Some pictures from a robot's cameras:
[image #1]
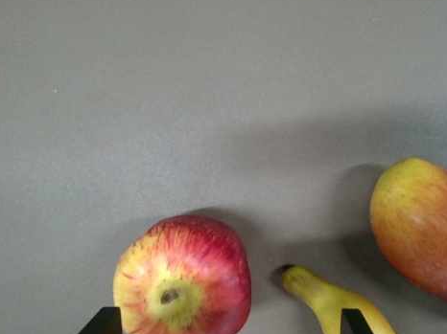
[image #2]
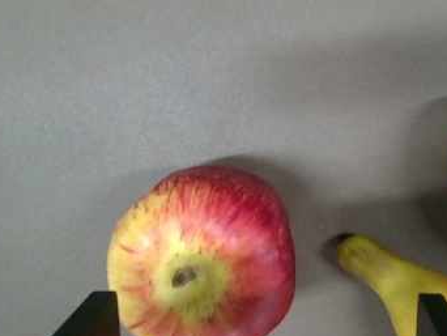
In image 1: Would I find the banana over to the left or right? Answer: right
